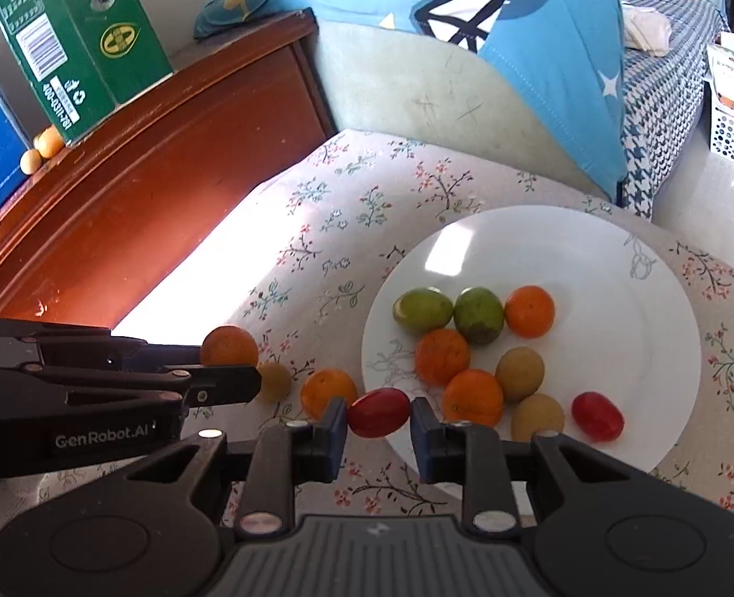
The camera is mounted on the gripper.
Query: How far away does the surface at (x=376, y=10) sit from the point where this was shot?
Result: 0.283m
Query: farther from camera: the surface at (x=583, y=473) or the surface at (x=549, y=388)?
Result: The surface at (x=549, y=388)
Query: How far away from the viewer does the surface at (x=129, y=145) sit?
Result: 0.296m
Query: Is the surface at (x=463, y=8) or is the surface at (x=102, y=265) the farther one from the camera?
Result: The surface at (x=102, y=265)
